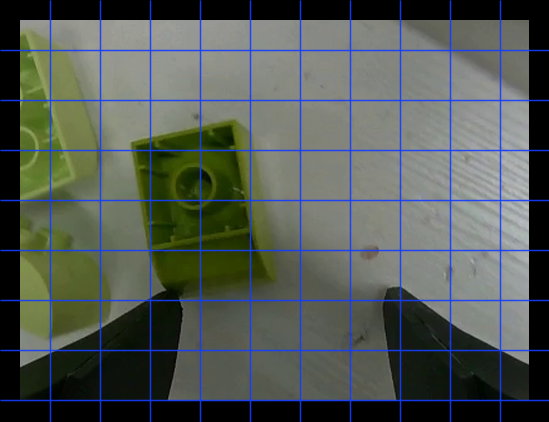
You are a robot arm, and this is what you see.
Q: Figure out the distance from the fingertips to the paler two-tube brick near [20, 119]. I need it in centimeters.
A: About 9.6 cm.
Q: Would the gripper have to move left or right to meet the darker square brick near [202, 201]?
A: Left.
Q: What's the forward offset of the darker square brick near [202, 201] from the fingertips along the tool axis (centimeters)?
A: About 1.8 cm.
